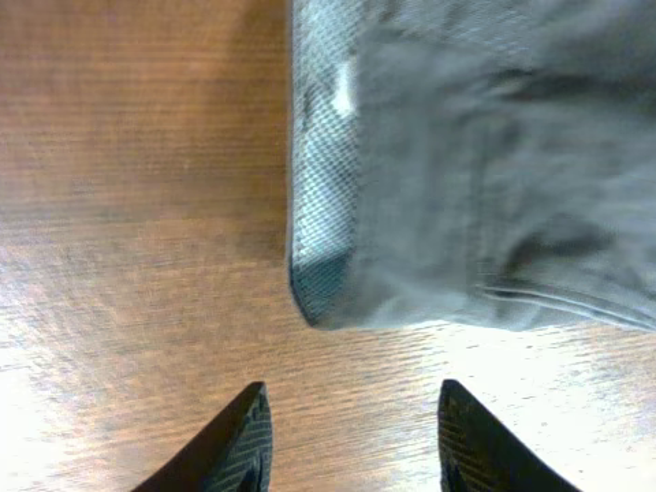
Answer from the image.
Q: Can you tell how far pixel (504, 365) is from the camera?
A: Pixel (504, 365) sits about 16.0 cm away.
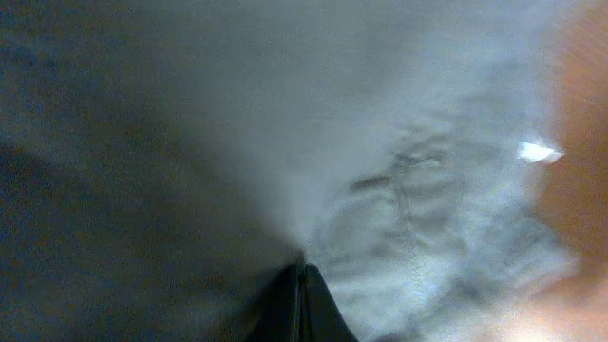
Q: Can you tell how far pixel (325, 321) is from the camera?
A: Pixel (325, 321) sits about 6.1 cm away.
